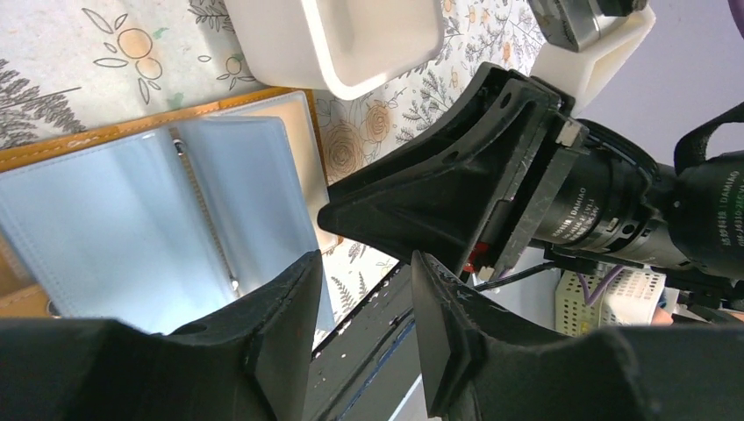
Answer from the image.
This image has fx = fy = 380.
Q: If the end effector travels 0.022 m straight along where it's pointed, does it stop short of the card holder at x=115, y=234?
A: No
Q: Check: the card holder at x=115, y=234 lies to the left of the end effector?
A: Yes
